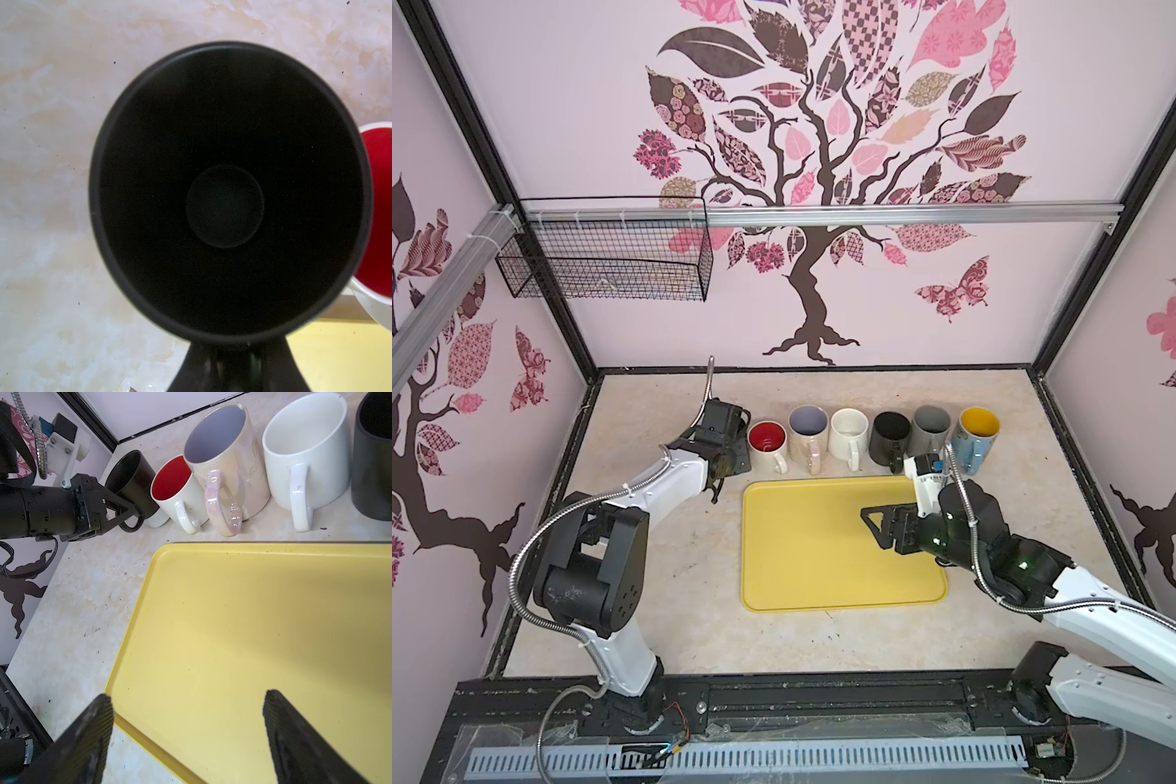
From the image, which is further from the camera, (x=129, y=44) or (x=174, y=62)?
(x=129, y=44)

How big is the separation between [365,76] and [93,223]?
0.831ft

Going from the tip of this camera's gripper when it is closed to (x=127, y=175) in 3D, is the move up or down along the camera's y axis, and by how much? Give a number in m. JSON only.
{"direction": "up", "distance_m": 0.054}

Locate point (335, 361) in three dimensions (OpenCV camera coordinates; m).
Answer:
(0.107, 0.119, 0.155)

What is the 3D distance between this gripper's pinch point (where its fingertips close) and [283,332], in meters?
0.039

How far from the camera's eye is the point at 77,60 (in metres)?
0.199

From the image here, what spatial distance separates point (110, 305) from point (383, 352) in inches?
8.37

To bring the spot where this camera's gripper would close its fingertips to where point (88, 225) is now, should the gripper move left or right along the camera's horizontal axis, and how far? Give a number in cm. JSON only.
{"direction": "left", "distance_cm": 9.4}

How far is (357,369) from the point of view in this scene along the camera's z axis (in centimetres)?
15.4

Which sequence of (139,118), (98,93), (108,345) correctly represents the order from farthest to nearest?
(98,93)
(108,345)
(139,118)

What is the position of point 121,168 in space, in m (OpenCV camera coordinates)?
(-0.024, -0.009, 0.081)

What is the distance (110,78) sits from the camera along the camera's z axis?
0.195 metres

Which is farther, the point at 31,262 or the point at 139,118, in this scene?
the point at 31,262

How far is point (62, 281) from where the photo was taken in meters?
0.179

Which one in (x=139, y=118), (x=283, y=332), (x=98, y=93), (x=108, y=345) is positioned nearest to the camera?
(x=283, y=332)

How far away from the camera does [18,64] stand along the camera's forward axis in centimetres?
20.0

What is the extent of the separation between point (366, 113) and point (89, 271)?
26.6 centimetres

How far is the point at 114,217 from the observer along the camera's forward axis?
2.92 inches

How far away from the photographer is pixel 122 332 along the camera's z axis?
0.564ft

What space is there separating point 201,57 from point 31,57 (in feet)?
0.633

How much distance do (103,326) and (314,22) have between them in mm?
306

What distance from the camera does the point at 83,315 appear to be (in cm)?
17.5

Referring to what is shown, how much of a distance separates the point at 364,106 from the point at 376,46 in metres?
0.066

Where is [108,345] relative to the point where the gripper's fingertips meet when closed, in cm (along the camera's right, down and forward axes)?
(-7.6, 5.0, 7.7)

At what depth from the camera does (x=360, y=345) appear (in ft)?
0.508

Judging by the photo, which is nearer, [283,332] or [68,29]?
[283,332]

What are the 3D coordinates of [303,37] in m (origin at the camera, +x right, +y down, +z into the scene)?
(0.104, -0.144, 0.191)
